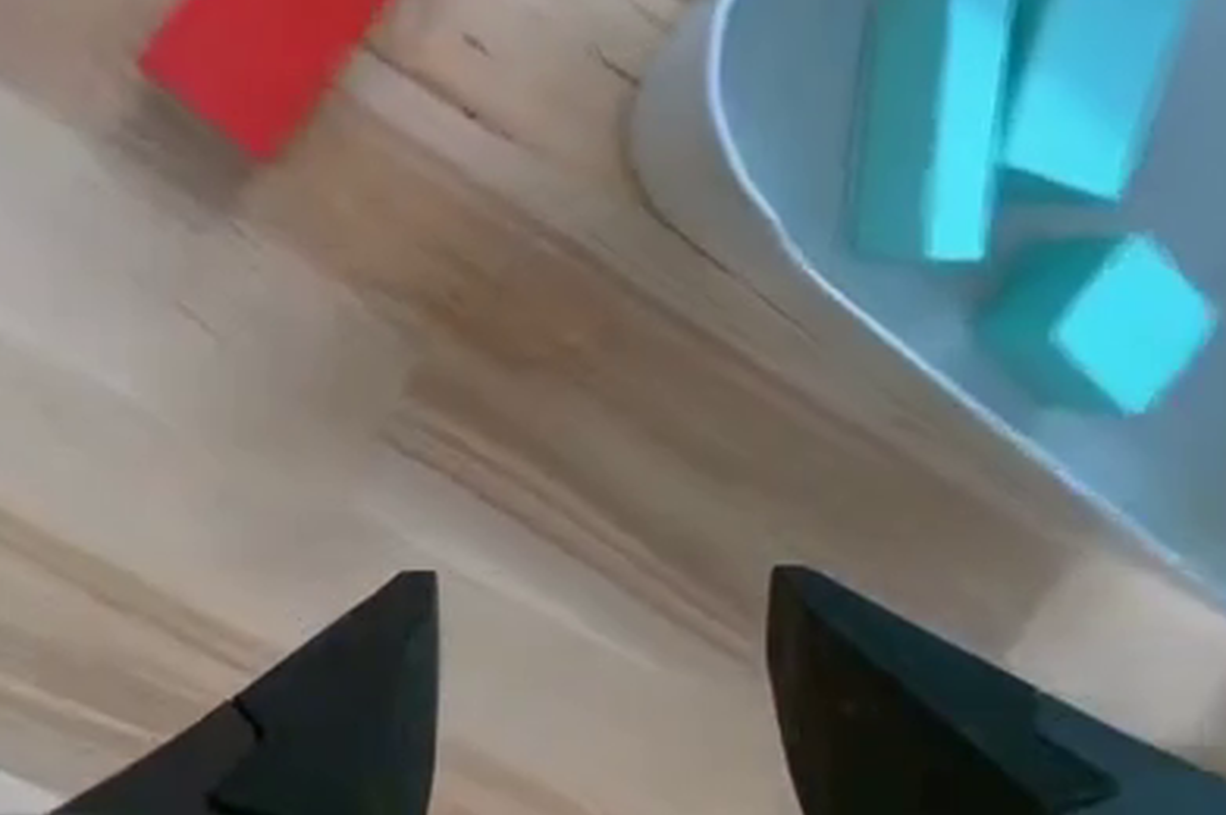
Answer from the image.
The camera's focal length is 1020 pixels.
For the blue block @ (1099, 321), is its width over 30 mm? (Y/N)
Y

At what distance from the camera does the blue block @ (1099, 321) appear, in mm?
214

